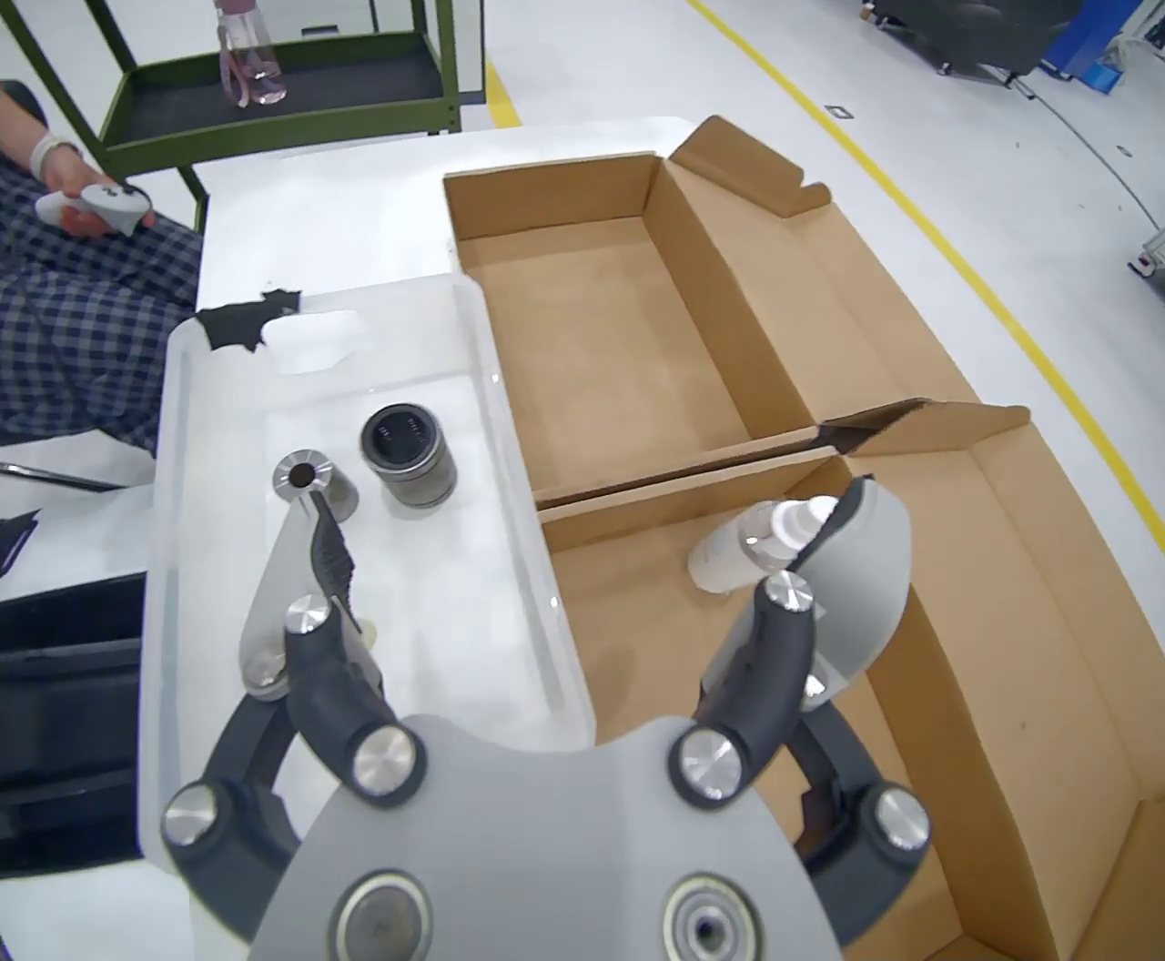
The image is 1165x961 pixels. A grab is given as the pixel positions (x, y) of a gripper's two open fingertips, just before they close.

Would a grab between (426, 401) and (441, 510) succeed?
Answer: Yes

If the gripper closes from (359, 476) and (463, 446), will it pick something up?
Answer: Yes

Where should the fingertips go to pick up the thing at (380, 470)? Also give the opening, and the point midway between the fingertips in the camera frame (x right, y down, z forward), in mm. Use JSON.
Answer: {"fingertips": [[360, 481], [459, 431]], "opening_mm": 72, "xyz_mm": [-106, -5, 299]}

